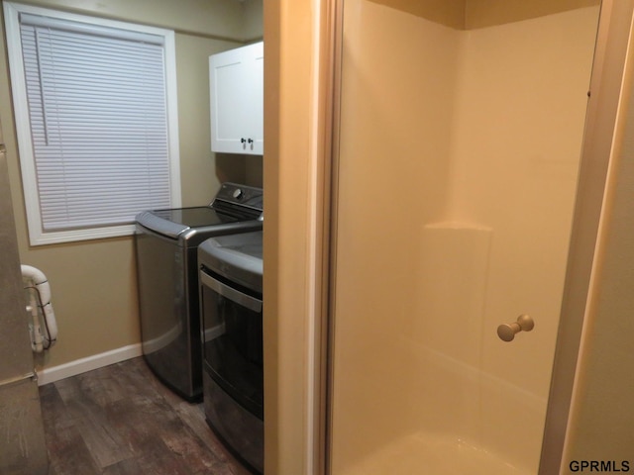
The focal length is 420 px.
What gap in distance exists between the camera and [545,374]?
165cm

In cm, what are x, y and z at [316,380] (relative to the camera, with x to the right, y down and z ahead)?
(0, 49, 144)

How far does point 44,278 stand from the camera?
230cm

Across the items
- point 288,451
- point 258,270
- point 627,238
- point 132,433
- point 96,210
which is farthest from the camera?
point 96,210

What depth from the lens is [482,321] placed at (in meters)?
1.86

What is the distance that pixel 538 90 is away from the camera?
1.65 meters

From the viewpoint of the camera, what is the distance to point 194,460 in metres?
2.00

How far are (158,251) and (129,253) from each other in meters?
0.45

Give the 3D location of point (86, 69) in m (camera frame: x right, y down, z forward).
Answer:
(-1.35, -0.98, 2.46)

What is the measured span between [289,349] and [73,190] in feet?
6.19

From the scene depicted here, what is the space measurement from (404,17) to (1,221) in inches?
65.5

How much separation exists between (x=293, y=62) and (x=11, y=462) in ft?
6.27

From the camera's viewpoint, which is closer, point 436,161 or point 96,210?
point 436,161

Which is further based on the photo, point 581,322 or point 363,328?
point 363,328

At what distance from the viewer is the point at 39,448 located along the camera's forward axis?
1.78 m

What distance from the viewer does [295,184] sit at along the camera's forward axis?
1.30m

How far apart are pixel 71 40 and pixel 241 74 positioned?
0.95 meters

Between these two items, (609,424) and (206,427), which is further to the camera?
(206,427)

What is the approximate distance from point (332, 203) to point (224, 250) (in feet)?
2.68

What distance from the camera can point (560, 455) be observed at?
86 centimetres

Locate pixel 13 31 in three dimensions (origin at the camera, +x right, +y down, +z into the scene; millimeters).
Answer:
(-1573, -1070, 2180)

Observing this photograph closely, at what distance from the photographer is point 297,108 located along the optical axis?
1260mm

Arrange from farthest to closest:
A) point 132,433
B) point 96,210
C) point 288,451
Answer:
point 96,210, point 132,433, point 288,451
